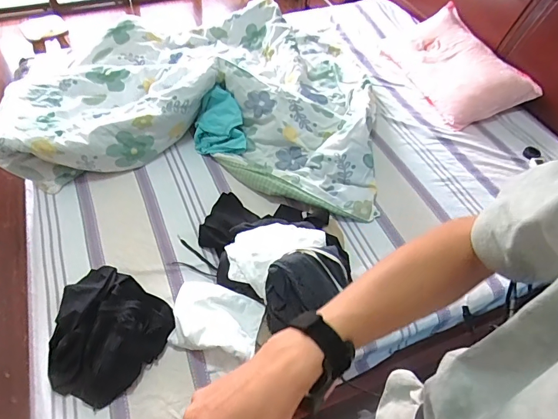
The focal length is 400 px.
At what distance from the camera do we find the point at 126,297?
1100 mm

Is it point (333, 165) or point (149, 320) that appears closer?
point (149, 320)

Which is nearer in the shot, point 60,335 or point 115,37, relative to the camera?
point 60,335

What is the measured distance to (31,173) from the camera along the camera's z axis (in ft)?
4.27

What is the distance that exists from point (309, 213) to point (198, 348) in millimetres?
539

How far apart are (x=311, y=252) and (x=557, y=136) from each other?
1200mm

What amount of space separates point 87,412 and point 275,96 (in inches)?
44.04

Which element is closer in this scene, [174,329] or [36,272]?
[174,329]

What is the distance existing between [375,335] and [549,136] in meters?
1.59

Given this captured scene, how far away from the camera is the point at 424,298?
39.0 cm

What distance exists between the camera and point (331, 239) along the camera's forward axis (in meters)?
1.22

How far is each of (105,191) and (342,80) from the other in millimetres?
1099

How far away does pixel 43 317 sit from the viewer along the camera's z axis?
1089 millimetres

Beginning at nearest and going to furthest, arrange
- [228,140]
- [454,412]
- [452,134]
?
1. [454,412]
2. [228,140]
3. [452,134]

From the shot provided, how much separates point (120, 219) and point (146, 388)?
1.735 ft

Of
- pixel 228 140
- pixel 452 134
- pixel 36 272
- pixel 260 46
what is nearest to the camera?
pixel 36 272

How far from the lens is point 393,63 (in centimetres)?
185.7

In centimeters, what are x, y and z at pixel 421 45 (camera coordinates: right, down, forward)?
(65.4, -75.3, 181.7)

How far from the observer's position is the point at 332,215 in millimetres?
1307

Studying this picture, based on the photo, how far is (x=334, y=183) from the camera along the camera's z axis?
1363mm

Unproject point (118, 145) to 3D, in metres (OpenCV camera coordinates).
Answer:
(-0.544, -0.218, 1.320)

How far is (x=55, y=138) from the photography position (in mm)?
1246

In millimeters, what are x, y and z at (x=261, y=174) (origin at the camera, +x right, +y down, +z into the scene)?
(-60, -120, 1352)
